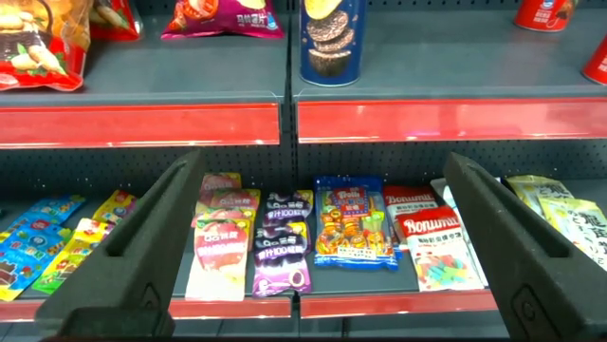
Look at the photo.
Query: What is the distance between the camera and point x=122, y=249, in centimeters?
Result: 8.0
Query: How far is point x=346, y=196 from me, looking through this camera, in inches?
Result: 27.8
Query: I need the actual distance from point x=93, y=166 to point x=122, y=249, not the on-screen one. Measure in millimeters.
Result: 788
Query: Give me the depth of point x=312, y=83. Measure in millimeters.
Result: 315
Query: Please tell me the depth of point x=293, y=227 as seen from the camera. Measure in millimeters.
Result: 668
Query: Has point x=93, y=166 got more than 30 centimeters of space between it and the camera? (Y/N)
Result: Y
